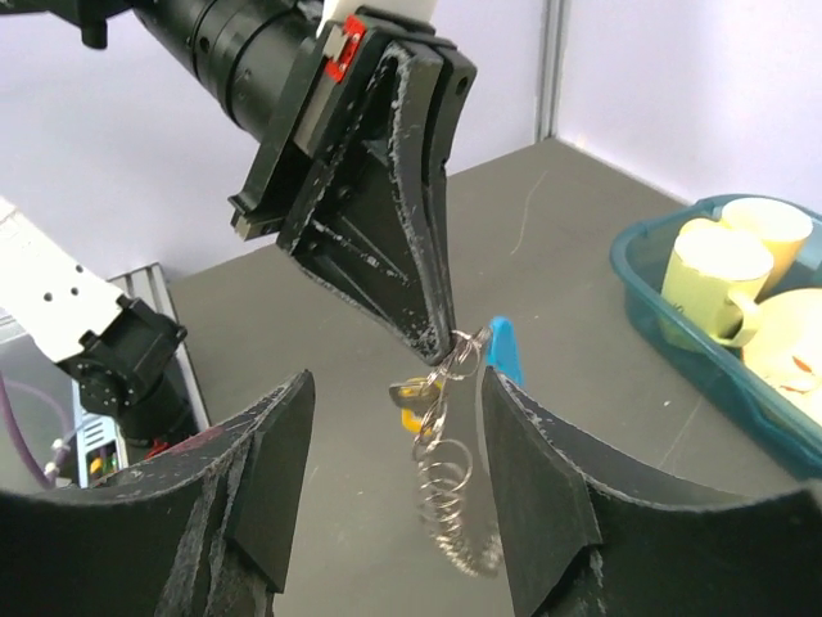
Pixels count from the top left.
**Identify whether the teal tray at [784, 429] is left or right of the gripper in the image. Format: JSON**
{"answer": "right"}

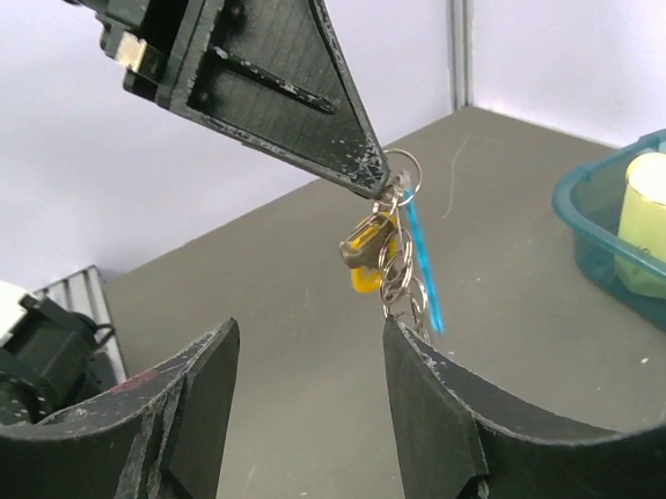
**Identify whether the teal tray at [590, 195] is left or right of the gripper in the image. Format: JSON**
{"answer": "right"}

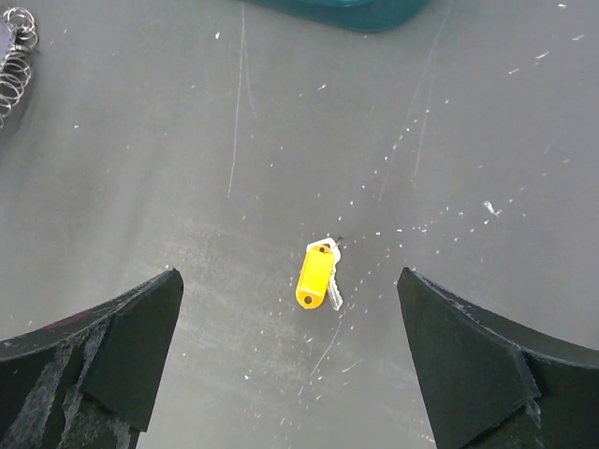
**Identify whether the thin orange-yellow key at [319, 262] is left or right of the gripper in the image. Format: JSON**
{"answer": "right"}

